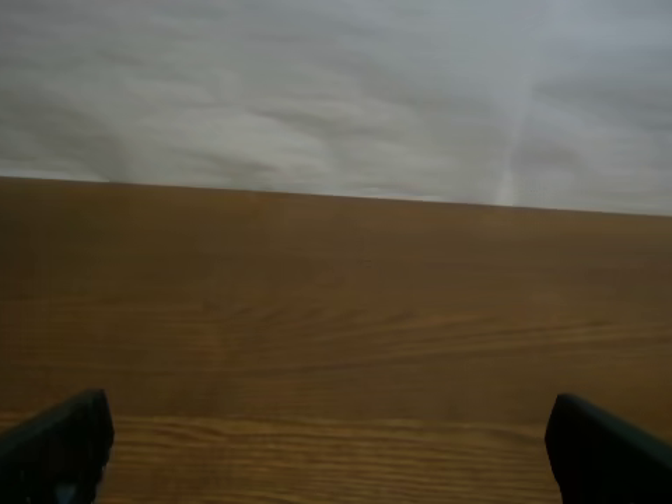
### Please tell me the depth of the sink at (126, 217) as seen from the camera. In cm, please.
Sink not found

### Which is the closer of the two, the spot at (186, 391) or the pale backdrop at (333, 86)?
The spot at (186, 391)

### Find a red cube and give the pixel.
No red cube in view

